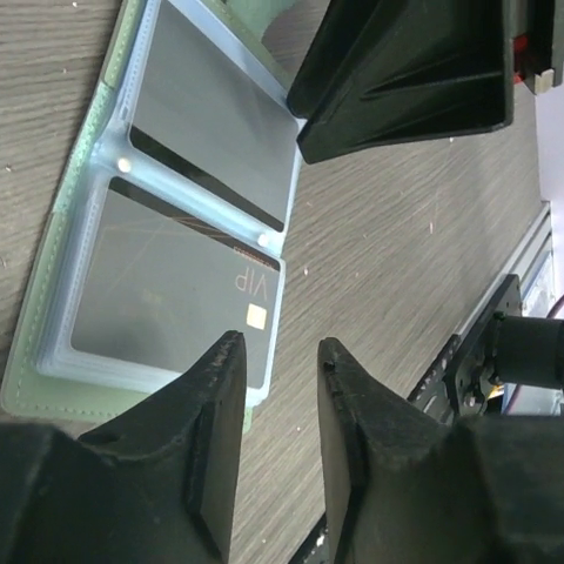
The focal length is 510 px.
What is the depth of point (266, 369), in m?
0.206
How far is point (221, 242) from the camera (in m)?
0.188
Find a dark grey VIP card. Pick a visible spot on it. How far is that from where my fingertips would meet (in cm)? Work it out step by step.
Where the fingertips would meet: pixel (279, 346), depth ≈ 14.9 cm
Dark grey VIP card: pixel (182, 284), depth ≈ 17.2 cm
Ahead = object depth − fingertip depth = 17.2 − 14.9 = 2.3 cm
Right of the fingertips ≈ -3.3 cm
Down from the fingertips ≈ -1.8 cm
Straight-line distance = √(ahead² + right² + down²) = √(2.3² + (-3.3)² + (-1.8)²) = 4.4 cm
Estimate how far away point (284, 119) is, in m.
0.222
